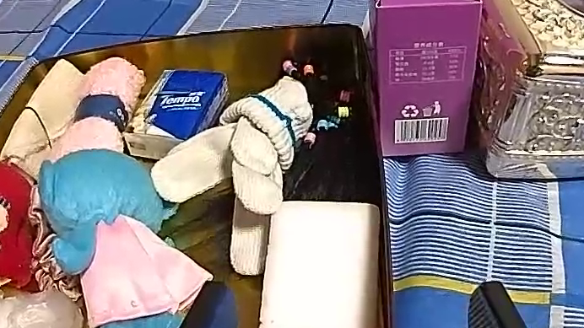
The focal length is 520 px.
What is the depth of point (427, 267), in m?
0.29
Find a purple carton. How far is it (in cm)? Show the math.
Location: (427, 45)
Edges: (369, 20), (483, 16)
Apparent size = sqrt((483 - 369)^2 + (20 - 16)^2) = 114 px
Actual size: about 6.4 cm
Distance from the camera = focal length * actual size / apparent size = 520 * 6.4 / 114 = 29.2 cm
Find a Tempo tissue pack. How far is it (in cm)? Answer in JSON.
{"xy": [186, 104], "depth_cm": 34.5}
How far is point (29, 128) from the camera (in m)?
0.33
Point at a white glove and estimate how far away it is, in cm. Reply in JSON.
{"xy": [254, 154], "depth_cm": 28.8}
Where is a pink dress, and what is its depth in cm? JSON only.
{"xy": [135, 273], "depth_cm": 24.2}
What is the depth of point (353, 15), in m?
0.47
